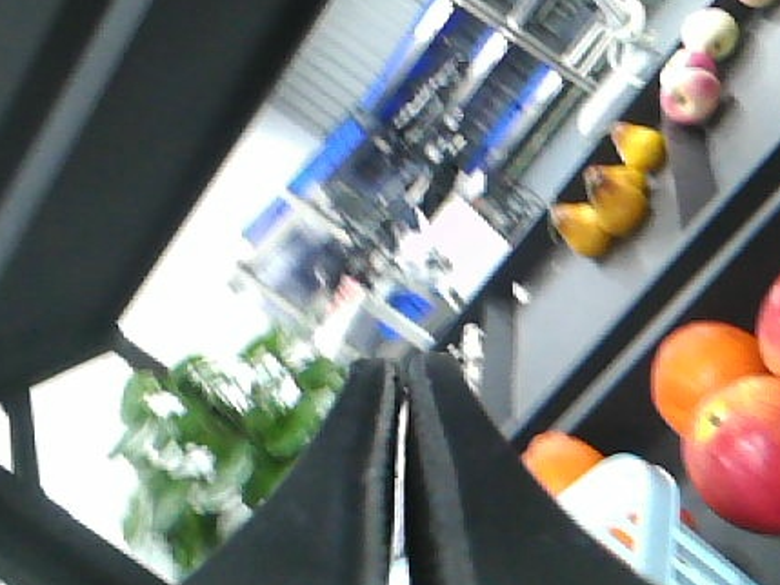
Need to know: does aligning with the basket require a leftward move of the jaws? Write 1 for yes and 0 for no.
0
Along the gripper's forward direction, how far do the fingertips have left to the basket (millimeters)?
294 mm.
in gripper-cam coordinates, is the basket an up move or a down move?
Down.
